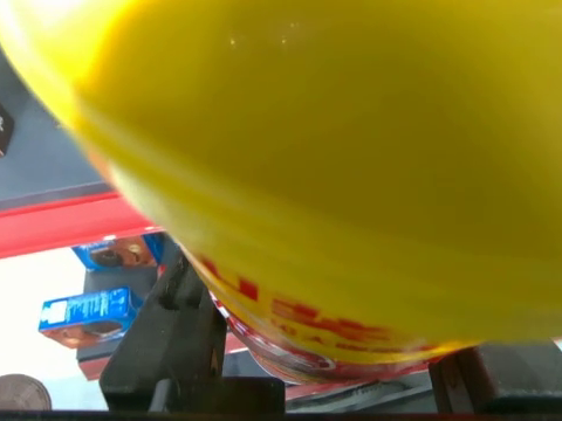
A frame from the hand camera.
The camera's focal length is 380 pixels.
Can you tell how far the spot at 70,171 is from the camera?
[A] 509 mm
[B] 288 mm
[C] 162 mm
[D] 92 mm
[B]
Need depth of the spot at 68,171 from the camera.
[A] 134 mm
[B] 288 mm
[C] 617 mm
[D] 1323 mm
[B]
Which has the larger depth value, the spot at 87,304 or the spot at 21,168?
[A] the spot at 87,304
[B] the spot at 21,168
[A]
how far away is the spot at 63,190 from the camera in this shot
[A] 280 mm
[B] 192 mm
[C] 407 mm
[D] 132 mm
[A]
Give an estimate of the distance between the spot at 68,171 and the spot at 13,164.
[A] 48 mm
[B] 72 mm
[A]
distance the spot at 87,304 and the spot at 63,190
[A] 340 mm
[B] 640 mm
[A]
